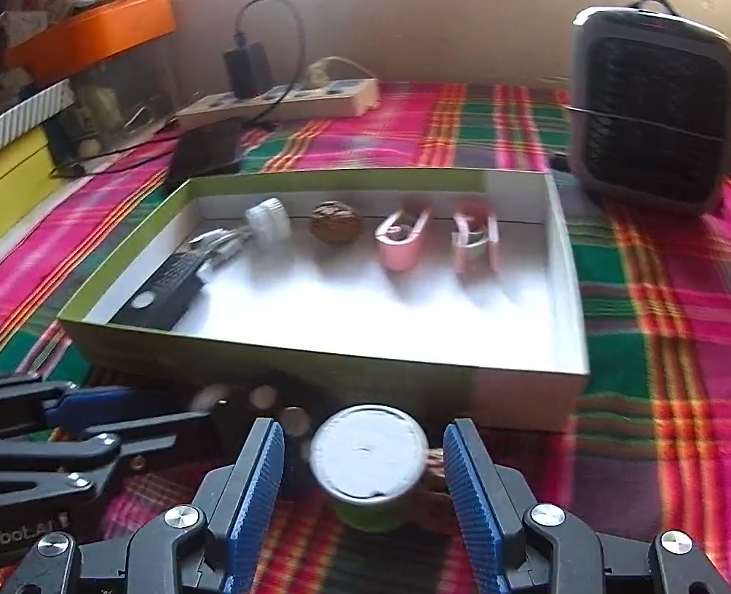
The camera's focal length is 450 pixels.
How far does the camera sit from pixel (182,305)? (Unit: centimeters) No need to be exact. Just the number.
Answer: 23
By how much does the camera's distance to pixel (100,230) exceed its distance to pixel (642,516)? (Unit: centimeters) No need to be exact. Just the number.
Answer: 22
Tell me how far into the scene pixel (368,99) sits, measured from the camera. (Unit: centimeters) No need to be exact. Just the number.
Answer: 47
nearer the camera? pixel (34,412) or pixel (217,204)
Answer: pixel (34,412)
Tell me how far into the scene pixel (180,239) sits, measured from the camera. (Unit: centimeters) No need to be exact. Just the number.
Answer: 29
